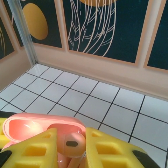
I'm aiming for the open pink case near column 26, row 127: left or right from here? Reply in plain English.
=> Left.
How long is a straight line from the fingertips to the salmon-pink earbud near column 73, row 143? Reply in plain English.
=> Roughly 0.009 m.
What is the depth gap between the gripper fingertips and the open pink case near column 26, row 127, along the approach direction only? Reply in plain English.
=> The open pink case near column 26, row 127 is 0.009 m ahead.
